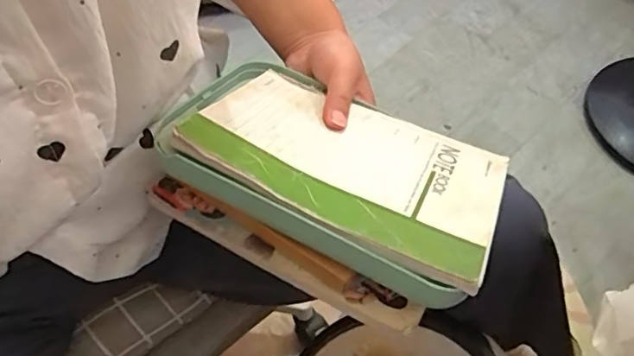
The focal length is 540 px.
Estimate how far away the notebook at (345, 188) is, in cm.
36.1
